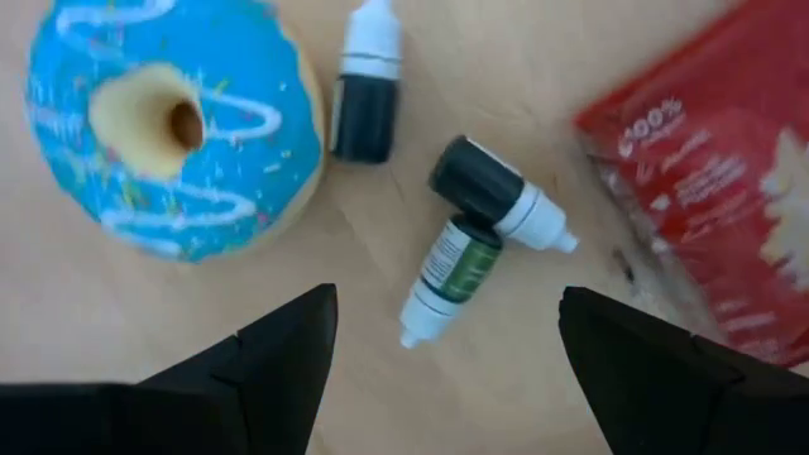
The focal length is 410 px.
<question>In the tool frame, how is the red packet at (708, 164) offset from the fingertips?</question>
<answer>68 millimeters right, 34 millimeters up, 9 millimeters forward.</answer>
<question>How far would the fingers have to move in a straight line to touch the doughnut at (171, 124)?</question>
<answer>94 millimeters.</answer>
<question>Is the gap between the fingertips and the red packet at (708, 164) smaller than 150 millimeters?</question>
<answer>Yep.</answer>
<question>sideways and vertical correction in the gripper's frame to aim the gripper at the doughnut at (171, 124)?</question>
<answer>80 millimeters left, 43 millimeters up.</answer>
